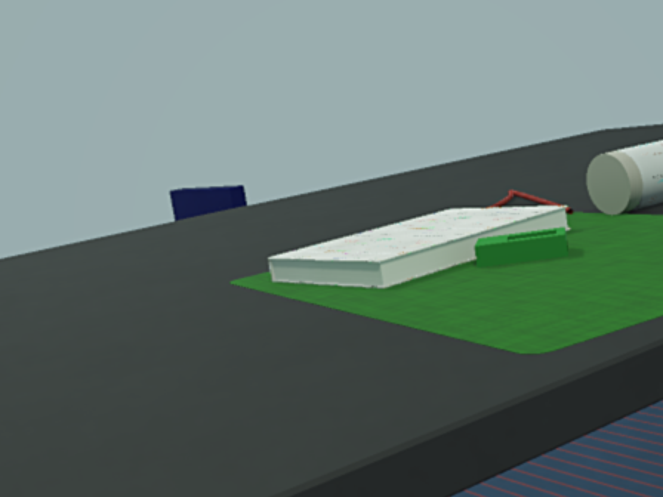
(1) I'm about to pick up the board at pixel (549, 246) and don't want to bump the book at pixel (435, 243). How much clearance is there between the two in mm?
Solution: 5 millimeters
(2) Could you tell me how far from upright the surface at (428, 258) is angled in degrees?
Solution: 1°
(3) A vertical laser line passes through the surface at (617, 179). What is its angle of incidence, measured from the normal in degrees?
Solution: 90°
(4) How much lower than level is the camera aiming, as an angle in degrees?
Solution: 8°
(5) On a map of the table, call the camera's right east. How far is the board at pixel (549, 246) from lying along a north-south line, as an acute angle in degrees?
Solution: 76°
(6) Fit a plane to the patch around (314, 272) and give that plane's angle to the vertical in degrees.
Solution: 0°
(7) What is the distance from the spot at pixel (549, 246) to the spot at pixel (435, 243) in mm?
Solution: 88 millimeters
